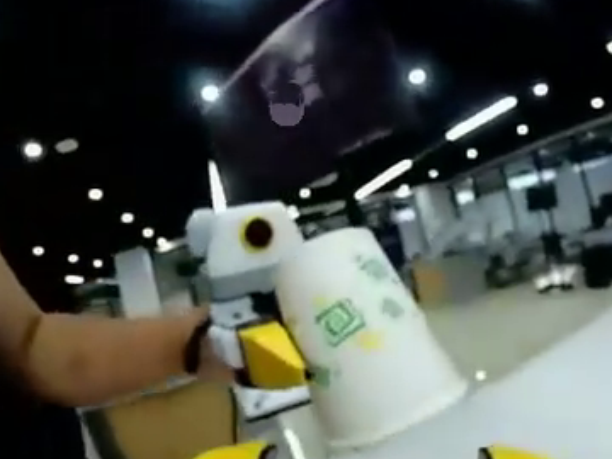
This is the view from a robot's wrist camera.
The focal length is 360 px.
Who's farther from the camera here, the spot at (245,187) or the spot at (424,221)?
spot at (424,221)
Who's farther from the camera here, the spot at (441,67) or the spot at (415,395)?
spot at (441,67)
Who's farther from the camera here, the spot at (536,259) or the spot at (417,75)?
spot at (536,259)
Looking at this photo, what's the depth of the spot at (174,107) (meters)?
3.20
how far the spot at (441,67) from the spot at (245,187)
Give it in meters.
3.41
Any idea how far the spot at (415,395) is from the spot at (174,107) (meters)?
3.58
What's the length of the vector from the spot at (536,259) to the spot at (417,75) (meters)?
3.67
